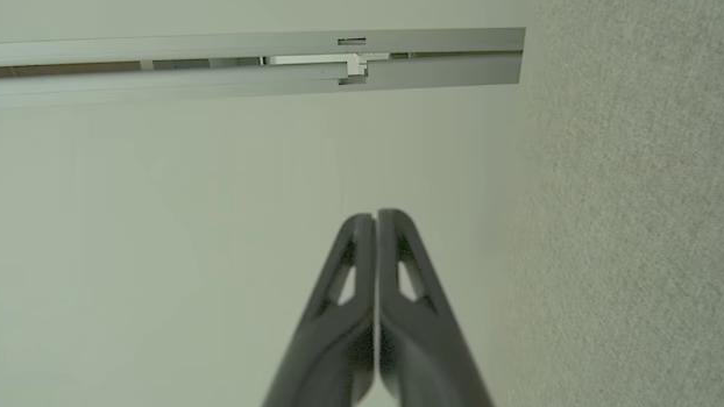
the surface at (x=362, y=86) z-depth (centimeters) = 75.2
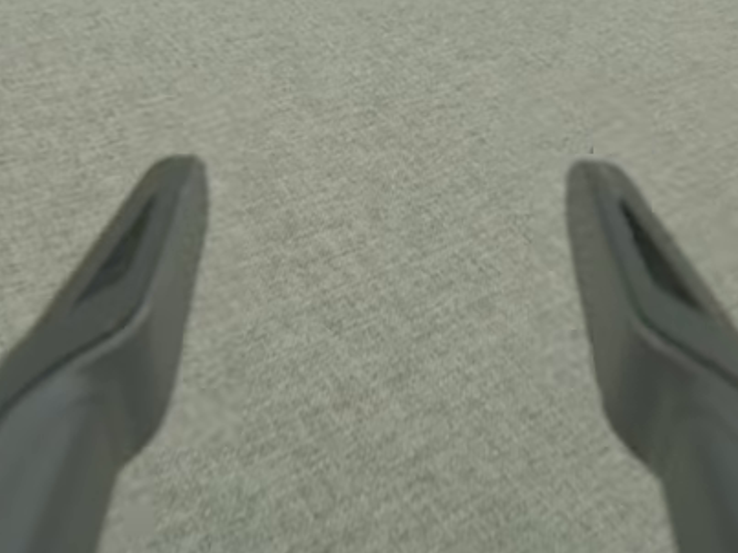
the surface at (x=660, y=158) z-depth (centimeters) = 24.9
